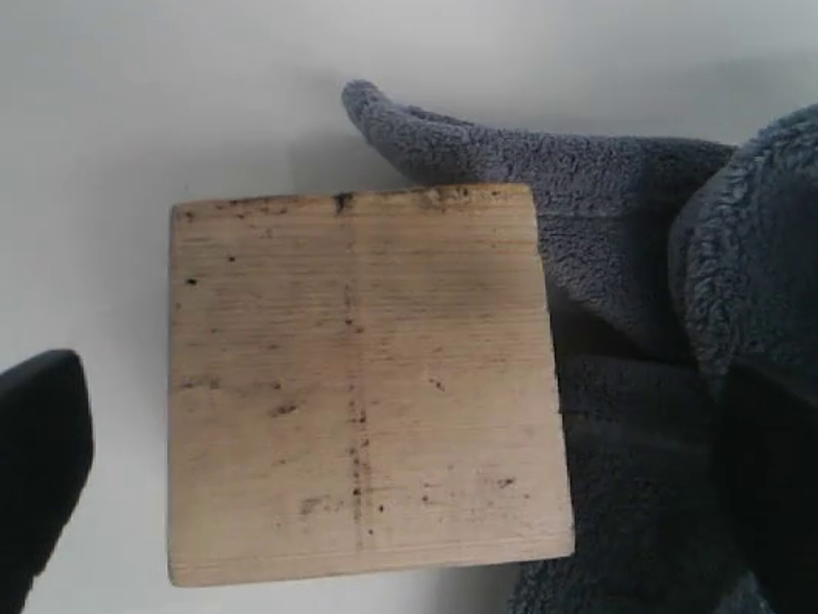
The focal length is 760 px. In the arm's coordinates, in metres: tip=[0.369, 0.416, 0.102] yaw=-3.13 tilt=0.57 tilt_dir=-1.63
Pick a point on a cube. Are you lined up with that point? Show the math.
Cube: at (363, 382)
Going straight down, the gripper lands at: (391, 438)
Gap right in the picture ≈ -0.006 m
Gap up in the picture ≈ 0.011 m
Picture right, in the arm's axes = (cos(yaw), sin(yaw)) = (cos(-3.13), sin(-3.13)) = (-1.000, -0.012)
Picture up, in the arm's axes = (-sin(yaw), cos(yaw)) = (0.012, -1.000)
Move = gap right × picture right + gap up × picture up = -0.006 × (-1.000, -0.012) + 0.011 × (0.012, -1.000) = (0.006, -0.011) m
New position = tip + move = (0.369, 0.416) + (0.006, -0.011) = (0.375, 0.405) m
Distance to move = √(0.006² + (-0.011)²) = 0.013 m
Lined up (within 0.02 m)? 0.013 < 0.02, so yes
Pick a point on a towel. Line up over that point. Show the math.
Towel: at (645, 248)
Going straight down, the gripper lands at: (391, 438)
Gap right in the picture ≈ 0.070 m
Gap up in the picture ≈ 0.047 m
Picture right, in the arm's axes = (cos(yaw), sin(yaw)) = (cos(-3.13), sin(-3.13)) = (-1.000, -0.012)
Picture up, in the arm's axes = (-sin(yaw), cos(yaw)) = (0.012, -1.000)
Move = gap right × picture right + gap up × picture up = 0.070 × (-1.000, -0.012) + 0.047 × (0.012, -1.000) = (-0.069, -0.048) m
New position = tip + move = (0.369, 0.416) + (-0.069, -0.048) = (0.300, 0.368) m
Distance to move = √((-0.069)² + (-0.048)²) = 0.084 m
Already lined up (within 0.02 m)? 0.084 ≥ 0.02, so no
